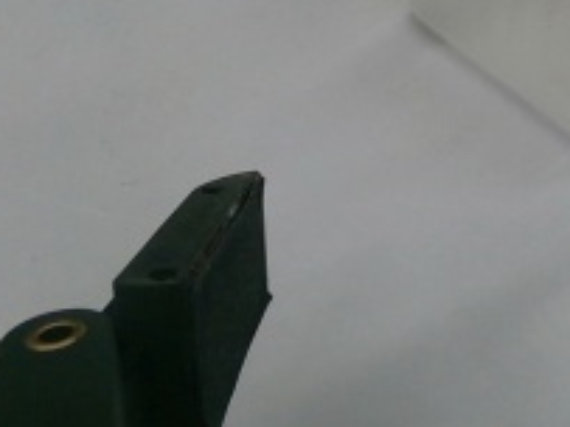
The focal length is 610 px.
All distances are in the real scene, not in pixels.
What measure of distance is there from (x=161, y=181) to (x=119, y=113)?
0.043m

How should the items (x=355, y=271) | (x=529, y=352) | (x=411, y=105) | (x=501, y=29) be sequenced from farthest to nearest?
(x=411, y=105)
(x=501, y=29)
(x=355, y=271)
(x=529, y=352)

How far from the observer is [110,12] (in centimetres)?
29.1

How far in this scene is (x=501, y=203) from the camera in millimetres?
194

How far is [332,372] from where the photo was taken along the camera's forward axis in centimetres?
16.8

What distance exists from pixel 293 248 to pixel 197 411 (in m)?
0.121

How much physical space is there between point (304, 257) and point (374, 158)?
47mm

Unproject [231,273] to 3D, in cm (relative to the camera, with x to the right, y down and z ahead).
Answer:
(-0.7, 0.8, 8.5)

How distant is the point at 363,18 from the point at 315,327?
0.151 metres

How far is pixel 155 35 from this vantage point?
10.85 inches

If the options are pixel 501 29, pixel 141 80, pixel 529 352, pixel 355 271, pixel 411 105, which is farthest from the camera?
pixel 141 80

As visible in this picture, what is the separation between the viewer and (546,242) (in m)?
0.182

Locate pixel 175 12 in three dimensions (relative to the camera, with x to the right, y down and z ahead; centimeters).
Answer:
(-4.9, -9.2, 28.5)

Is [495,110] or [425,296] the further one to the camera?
[495,110]

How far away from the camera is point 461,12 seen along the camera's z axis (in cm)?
22.2

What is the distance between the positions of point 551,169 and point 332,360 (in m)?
0.100

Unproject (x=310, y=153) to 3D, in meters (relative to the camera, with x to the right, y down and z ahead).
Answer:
(0.010, -0.022, 0.220)

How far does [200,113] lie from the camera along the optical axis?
0.240 metres

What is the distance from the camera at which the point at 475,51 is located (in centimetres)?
22.7

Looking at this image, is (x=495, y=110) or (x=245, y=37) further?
(x=245, y=37)

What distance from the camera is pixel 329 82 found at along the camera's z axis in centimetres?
24.1

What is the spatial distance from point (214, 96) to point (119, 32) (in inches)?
2.62
